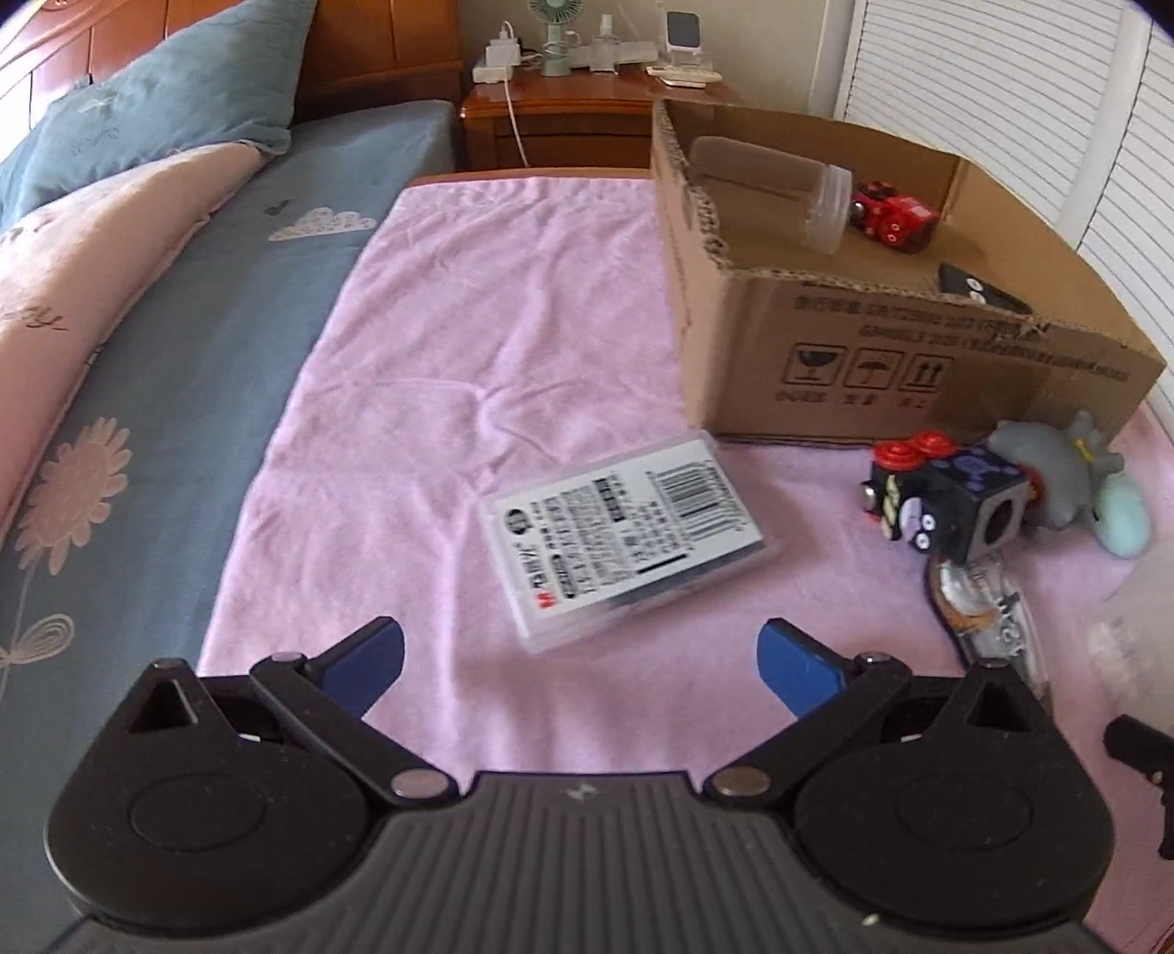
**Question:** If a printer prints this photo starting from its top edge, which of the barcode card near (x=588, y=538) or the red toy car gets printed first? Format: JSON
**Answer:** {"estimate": "the red toy car"}

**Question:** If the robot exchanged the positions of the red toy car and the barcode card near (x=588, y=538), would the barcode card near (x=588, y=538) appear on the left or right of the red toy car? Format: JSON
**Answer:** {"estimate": "right"}

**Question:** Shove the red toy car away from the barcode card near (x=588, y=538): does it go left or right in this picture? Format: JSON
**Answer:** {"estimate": "right"}

